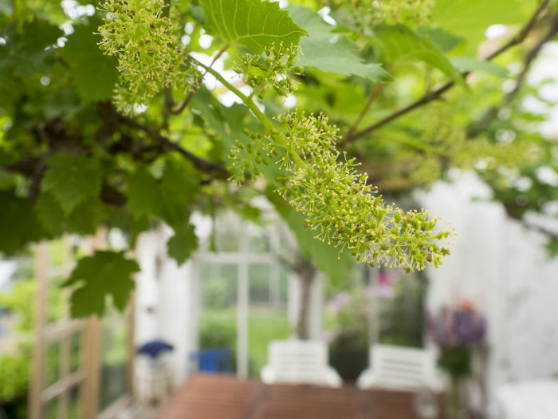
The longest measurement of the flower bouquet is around 0.43 m.
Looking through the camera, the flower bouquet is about 2.10 m away.
